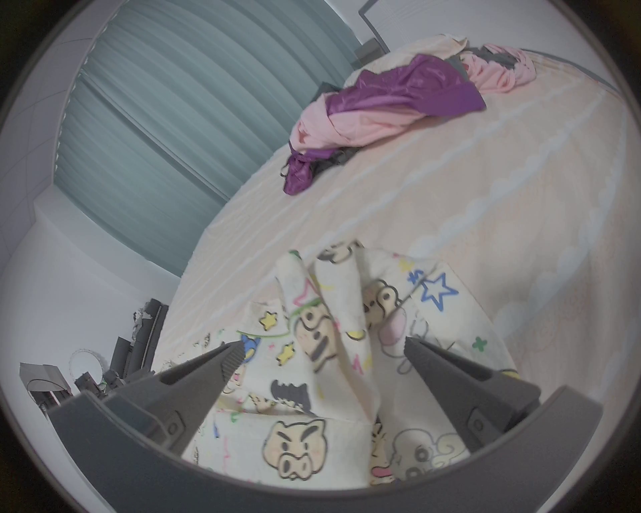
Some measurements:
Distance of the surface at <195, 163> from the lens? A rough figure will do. 1.20 m
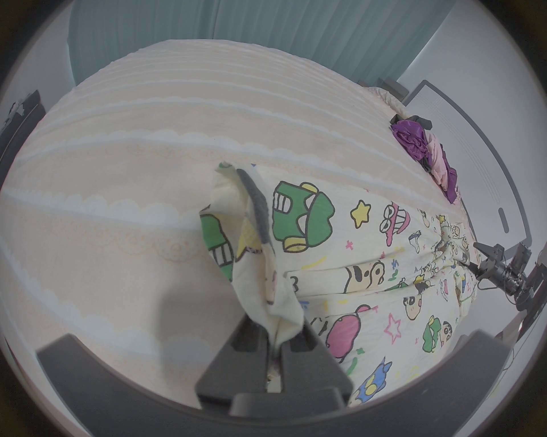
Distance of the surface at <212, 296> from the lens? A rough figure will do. 0.07 m
